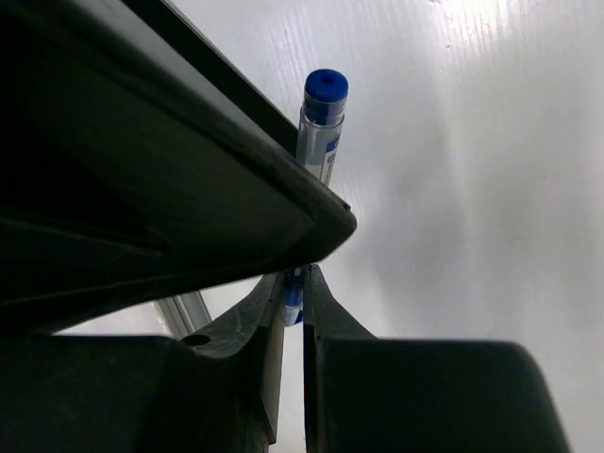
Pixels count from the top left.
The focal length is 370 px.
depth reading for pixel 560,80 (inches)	7
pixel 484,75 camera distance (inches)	8
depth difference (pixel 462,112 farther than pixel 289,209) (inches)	6
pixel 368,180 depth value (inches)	10
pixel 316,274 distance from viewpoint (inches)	5
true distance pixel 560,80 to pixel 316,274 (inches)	7
